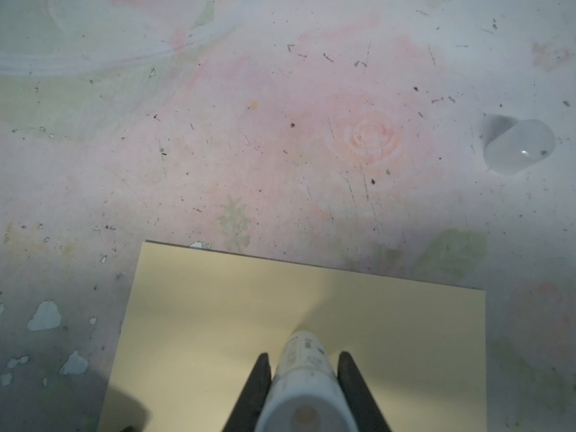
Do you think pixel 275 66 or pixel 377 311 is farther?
pixel 275 66

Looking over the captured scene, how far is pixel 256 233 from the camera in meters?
0.163

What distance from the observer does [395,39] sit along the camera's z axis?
19.1cm

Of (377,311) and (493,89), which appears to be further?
(493,89)

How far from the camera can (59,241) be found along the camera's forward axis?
173 mm

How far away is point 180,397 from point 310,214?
0.422 feet

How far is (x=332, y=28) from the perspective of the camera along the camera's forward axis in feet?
0.647

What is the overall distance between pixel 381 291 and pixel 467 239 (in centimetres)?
6.6

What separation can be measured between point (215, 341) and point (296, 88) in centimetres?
17.3

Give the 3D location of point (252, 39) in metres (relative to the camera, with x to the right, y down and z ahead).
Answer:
(-0.027, -0.130, 0.200)

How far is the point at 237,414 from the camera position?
0.199 feet

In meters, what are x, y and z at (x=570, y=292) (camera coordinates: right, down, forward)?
(0.176, 0.044, 0.139)

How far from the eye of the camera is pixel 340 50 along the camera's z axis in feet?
0.629

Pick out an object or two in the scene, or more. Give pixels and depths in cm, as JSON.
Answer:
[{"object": "white glue stick", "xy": [301, 373], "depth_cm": 7.4}, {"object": "translucent cap", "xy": [518, 148], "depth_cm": 14.1}, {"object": "yellow-tan envelope", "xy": [287, 299], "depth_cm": 15.0}, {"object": "worn floral tabletop", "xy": [212, 149], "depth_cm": 18.0}]

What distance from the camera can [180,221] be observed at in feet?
0.554

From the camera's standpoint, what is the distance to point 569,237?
0.482ft

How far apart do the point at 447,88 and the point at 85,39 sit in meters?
0.285
